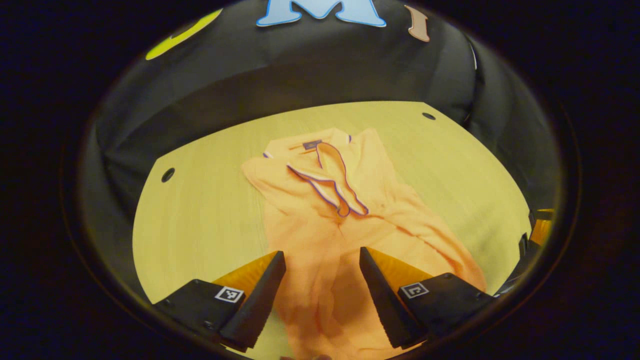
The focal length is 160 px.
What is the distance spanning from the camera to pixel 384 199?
22.5 centimetres

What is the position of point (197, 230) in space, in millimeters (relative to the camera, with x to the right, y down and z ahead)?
(-220, 97, 212)

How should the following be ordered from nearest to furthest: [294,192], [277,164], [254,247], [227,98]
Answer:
[254,247] < [294,192] < [277,164] < [227,98]

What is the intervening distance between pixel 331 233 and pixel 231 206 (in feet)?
0.587

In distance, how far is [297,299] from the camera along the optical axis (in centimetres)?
14.2

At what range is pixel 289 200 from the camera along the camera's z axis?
0.247m

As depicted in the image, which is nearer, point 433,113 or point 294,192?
point 294,192

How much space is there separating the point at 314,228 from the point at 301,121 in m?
0.355

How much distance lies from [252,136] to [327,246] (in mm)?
369

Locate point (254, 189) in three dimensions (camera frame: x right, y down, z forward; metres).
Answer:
(-0.118, 0.013, 0.273)

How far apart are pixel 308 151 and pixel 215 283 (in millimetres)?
306

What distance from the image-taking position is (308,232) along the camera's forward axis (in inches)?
8.14

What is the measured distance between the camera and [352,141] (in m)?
0.317

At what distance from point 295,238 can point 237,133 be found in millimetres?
397

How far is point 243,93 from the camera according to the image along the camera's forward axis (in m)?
0.372

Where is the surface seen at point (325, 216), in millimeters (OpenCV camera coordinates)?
(7, 54, 224)

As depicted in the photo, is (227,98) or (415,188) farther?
(227,98)

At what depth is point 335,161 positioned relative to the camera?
276mm

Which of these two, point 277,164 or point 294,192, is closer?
point 294,192

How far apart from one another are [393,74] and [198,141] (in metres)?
0.759

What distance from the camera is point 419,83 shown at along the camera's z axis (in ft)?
1.553

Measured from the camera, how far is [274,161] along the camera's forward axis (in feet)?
0.998

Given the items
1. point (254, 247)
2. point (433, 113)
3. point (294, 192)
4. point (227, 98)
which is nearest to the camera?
point (254, 247)
